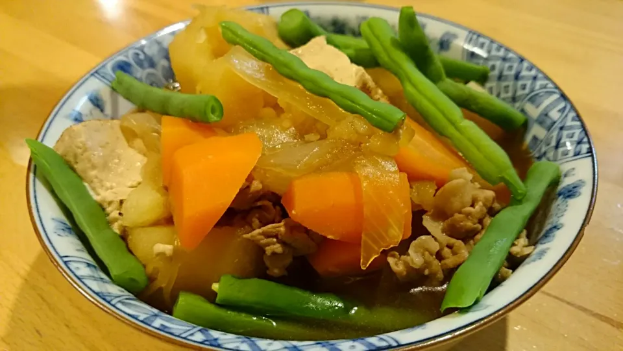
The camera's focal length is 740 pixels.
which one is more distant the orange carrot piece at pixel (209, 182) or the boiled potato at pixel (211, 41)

the boiled potato

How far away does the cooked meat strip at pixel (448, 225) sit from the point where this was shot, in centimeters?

about 22.0 cm

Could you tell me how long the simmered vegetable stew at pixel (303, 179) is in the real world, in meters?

about 0.154 m

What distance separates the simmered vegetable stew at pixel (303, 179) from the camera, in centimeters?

about 21.1 cm

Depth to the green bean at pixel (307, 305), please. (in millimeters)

about 213 mm

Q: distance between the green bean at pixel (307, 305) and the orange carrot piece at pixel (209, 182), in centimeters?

about 4.6 cm

